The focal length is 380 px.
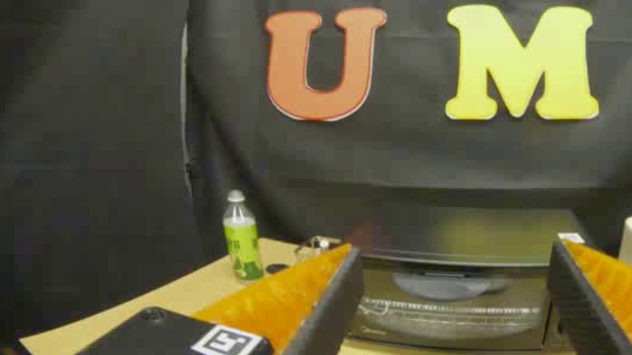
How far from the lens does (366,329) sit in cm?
51.5

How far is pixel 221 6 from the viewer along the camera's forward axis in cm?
89.6

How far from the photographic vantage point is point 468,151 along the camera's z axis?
29.45 inches

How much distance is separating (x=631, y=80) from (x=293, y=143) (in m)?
0.801

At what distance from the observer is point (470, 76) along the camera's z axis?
2.407 feet

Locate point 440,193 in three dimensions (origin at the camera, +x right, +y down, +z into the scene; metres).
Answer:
(0.262, 0.042, 0.778)

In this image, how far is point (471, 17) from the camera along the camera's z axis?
2.352 ft

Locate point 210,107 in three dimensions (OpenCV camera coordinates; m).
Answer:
(-0.292, -0.191, 0.970)

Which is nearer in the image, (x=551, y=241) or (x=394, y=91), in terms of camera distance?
(x=551, y=241)

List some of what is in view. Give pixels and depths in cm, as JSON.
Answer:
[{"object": "black toaster oven", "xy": [465, 282], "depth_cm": 39.4}]

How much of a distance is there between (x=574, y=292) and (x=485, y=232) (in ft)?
1.377

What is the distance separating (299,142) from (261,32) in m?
0.338

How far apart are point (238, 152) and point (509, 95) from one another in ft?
2.210

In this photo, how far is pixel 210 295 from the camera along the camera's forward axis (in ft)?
2.197

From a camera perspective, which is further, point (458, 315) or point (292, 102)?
point (292, 102)

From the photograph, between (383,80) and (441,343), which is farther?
(383,80)

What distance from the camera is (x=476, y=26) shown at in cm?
71.6

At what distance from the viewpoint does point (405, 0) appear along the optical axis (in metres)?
0.768
